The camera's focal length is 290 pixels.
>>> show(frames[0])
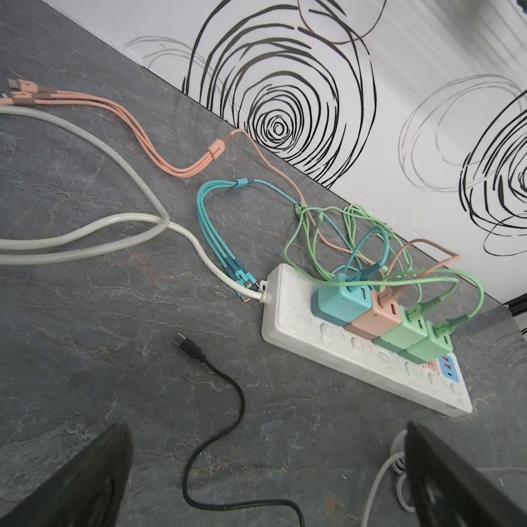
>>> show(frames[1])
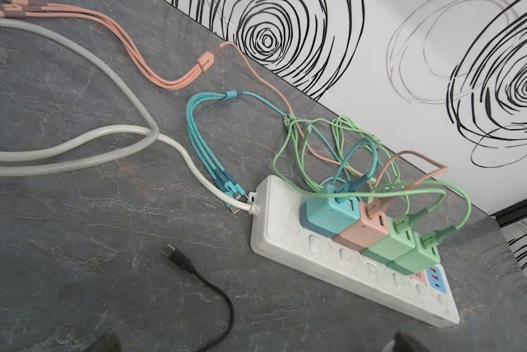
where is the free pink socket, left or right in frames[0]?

right

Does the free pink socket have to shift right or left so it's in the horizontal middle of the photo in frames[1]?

left

